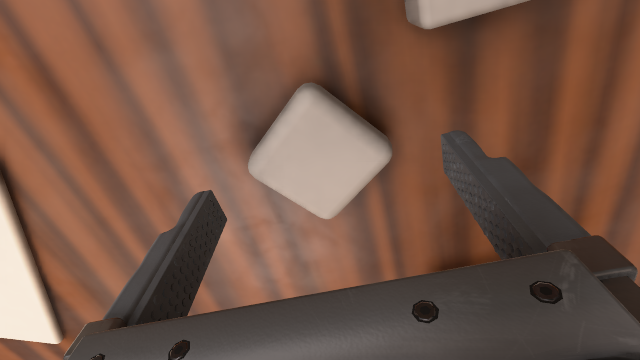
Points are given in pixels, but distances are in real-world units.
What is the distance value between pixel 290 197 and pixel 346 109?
0.056 metres

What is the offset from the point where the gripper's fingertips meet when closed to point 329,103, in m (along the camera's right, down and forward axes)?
(0.002, -0.036, -0.005)

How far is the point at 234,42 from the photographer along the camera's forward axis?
154mm

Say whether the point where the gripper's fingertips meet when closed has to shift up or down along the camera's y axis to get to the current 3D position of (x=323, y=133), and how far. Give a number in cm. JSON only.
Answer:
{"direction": "up", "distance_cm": 2.3}

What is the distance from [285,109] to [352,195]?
0.058m

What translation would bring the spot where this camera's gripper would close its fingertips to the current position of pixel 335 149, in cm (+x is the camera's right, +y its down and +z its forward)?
(0.5, -1.5, 0.4)

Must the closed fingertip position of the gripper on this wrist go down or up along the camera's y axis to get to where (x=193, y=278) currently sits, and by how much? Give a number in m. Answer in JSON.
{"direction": "down", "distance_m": 0.039}

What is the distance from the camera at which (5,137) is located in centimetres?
18.1

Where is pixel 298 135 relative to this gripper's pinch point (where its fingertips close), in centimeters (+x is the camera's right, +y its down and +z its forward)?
(-1.3, -2.2, 0.0)

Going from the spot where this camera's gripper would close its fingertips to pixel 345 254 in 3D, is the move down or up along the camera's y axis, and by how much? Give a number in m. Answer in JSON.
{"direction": "down", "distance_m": 0.053}

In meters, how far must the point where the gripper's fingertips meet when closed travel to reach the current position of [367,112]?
0.046

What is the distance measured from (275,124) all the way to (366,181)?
5.6 cm

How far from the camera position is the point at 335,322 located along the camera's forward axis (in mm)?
62

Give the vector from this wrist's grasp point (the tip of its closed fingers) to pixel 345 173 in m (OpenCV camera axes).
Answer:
(0.011, -0.003, 0.011)

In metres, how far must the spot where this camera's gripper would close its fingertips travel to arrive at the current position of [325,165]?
0.011

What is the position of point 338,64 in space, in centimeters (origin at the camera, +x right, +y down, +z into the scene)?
(0.9, -5.8, 15.9)

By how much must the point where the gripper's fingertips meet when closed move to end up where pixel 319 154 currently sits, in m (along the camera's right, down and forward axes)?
(-0.003, -0.013, 0.005)

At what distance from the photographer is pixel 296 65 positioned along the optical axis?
159 mm

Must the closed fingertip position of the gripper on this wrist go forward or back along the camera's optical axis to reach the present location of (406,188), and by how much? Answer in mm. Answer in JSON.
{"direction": "forward", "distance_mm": 41}

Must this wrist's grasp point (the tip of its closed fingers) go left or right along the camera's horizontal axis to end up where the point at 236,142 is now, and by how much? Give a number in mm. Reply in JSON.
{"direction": "left", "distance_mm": 50}
